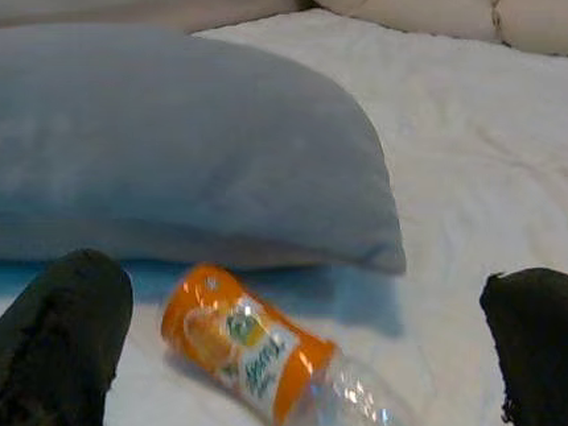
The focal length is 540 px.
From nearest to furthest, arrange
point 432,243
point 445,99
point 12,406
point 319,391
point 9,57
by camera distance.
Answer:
1. point 12,406
2. point 319,391
3. point 9,57
4. point 432,243
5. point 445,99

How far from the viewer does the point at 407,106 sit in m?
0.738

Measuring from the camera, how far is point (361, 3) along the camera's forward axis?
110.2 cm

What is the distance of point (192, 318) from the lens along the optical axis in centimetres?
30.1

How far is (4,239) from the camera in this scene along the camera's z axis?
0.347m

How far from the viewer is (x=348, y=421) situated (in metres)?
0.294

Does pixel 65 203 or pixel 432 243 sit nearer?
pixel 65 203

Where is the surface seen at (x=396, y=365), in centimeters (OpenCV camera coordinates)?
(7.2, 9.8, 33.9)

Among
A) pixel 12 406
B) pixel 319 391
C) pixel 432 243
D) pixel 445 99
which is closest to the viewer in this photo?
pixel 12 406

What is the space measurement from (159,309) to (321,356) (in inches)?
5.13

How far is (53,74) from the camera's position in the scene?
33.7 centimetres

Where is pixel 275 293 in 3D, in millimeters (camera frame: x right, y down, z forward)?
(-6, 58, 383)

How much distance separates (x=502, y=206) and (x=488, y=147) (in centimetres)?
14.0

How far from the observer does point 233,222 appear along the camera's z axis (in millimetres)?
333

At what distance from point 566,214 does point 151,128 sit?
40.0 cm

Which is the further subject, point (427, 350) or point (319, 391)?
point (427, 350)

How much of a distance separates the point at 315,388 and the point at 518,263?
24.3 cm

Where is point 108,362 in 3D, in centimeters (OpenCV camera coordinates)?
(-2.8, 2.4, 8.5)

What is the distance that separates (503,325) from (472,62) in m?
0.880

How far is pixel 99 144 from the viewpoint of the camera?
1.041 feet

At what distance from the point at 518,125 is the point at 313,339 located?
52.4 cm

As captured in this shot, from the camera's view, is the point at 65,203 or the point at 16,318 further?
the point at 65,203

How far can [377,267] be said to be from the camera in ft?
1.095
